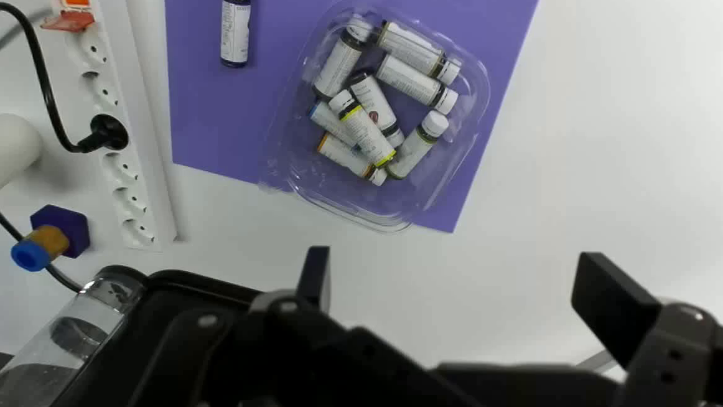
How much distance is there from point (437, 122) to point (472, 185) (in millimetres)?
99

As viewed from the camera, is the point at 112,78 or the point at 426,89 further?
the point at 112,78

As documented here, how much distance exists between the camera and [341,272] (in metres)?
0.58

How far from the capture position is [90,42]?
0.45 meters

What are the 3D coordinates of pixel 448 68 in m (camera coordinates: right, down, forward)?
(0.077, -0.120, 0.405)

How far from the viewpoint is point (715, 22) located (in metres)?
0.38

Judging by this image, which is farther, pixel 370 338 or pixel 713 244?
pixel 713 244

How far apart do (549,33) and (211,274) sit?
0.49 metres

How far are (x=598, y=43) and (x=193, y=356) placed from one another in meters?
0.42

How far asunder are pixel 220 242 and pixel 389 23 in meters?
0.35

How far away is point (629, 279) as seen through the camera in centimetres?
13.3

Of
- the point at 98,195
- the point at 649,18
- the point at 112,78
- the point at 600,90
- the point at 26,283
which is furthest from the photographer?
the point at 26,283

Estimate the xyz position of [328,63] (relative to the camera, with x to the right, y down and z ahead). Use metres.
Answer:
(-0.030, -0.127, 0.420)

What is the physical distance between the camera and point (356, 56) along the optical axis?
0.41 meters

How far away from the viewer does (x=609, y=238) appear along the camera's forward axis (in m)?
0.50

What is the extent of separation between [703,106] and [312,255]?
0.43 metres

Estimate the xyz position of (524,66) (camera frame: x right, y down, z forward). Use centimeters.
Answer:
(14.8, -12.4, 41.6)

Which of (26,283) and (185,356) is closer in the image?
(185,356)

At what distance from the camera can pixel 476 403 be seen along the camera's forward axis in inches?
2.92

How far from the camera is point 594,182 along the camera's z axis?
1.522 ft

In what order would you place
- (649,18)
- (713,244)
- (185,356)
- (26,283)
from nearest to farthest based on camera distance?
(185,356) → (649,18) → (713,244) → (26,283)

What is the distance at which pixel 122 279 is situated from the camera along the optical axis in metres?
0.63

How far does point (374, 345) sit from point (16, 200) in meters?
0.68
